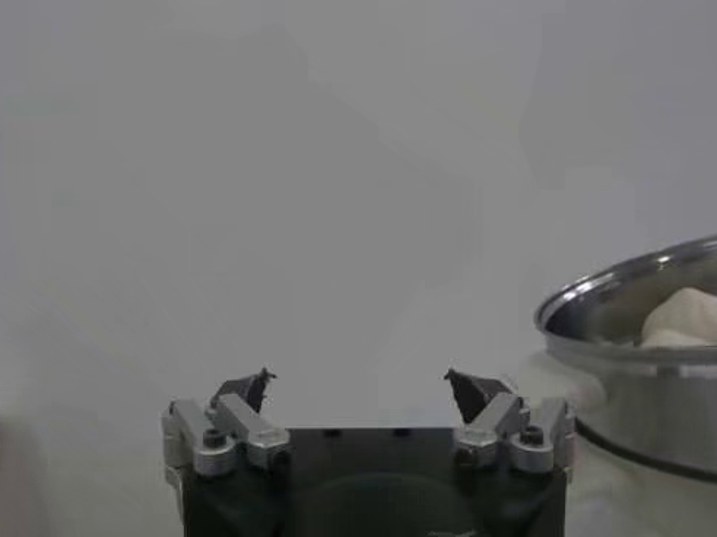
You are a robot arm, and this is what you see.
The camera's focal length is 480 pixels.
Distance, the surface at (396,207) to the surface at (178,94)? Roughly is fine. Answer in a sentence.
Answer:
Between the surface at (396,207) and the surface at (178,94), the distance is 12 in.
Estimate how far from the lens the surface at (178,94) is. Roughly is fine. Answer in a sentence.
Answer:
The camera is separated from the surface at (178,94) by 24 in.
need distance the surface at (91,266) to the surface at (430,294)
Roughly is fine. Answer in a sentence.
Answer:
As the crow flies, the surface at (91,266) to the surface at (430,294) is 18 in.
